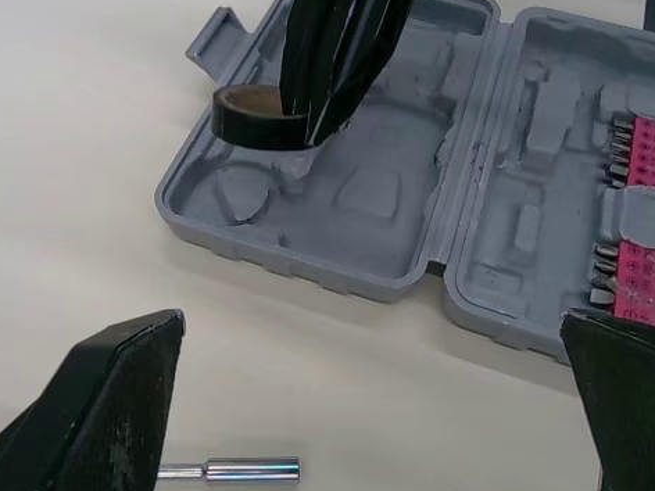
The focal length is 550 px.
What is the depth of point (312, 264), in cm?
22.0
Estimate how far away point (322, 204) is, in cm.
24.7
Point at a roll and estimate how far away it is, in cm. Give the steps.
Location: (249, 119)
Edge pixels: (213, 115), (307, 119)
Size in the image = √((307 − 213)² + (119 − 115)²) = 94 px
Physical size ≈ 3.2 cm
Depth = focal length × physical size ÷ size in the image = 550 × 3.2 ÷ 94 = 18.7 cm
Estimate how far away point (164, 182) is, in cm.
23.3
